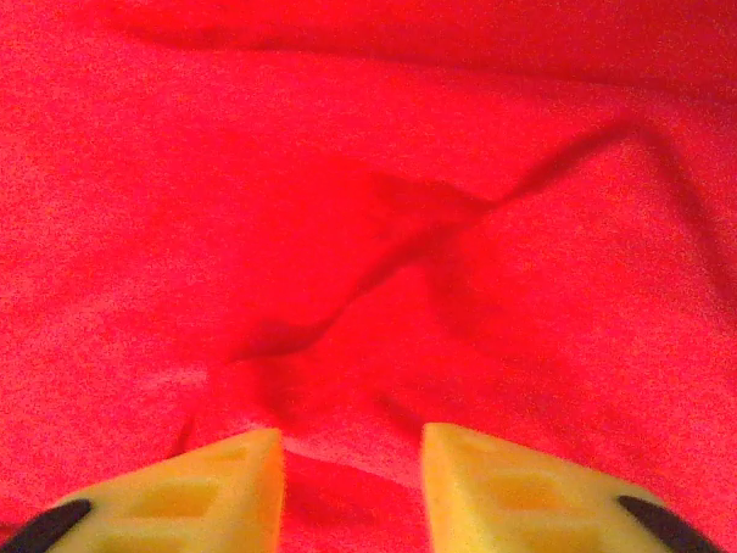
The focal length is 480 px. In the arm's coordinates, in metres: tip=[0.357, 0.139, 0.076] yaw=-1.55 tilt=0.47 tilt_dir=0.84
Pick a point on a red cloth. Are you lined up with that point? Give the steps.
Red cloth: pixel (221, 238)
Going straight down, the gripper lands at: (414, 364)
Error right in the picture ≈ -0.067 m
Error up in the picture ≈ 0.038 m
Picture right, in the arm's axes = (cos(yaw), sin(yaw)) = (cos(-1.55), sin(-1.55)) = (0.021, -1.000)
Picture up, in the arm's axes = (-sin(yaw), cos(yaw)) = (1.000, 0.021)
Move = error right × picture right + error up × picture up = -0.067 × (0.021, -1.000) + 0.038 × (1.000, 0.021) = (0.037, 0.068) m
New position = tip + move = (0.357, 0.139) + (0.037, 0.068) = (0.394, 0.207) m
Length of the move = √(0.037² + 0.068²) = 0.077 m
Lined up (within 0.02 m)? 0.077 ≥ 0.02, so no
